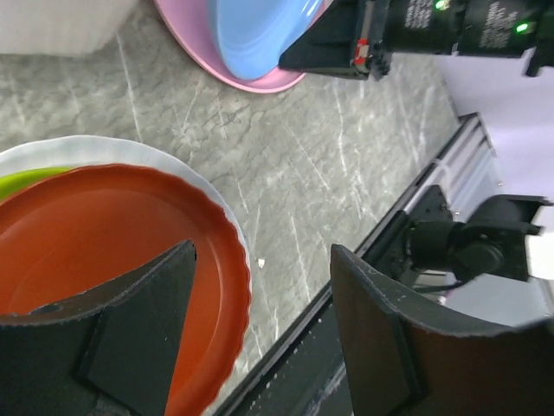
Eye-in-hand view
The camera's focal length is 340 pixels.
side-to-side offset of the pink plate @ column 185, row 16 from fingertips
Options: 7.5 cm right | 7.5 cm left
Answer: 7.5 cm left
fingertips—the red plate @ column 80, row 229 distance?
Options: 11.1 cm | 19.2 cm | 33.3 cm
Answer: 11.1 cm
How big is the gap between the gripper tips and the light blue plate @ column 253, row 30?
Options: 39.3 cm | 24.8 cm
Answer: 24.8 cm
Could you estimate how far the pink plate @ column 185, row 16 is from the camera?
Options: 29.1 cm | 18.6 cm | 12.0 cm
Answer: 29.1 cm
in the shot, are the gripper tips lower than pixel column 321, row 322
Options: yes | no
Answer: no
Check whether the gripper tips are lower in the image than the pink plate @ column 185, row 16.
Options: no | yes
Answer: yes
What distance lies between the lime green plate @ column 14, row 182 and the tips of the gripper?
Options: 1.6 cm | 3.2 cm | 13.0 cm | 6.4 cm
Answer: 13.0 cm
